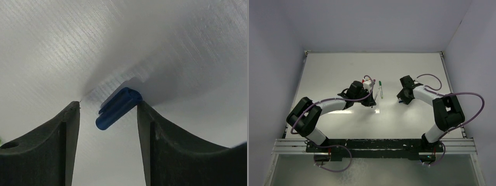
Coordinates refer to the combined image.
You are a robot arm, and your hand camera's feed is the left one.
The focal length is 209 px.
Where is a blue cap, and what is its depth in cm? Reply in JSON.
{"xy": [118, 107], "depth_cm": 14.4}
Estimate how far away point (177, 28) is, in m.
0.115
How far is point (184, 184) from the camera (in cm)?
6.1
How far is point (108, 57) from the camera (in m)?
0.133
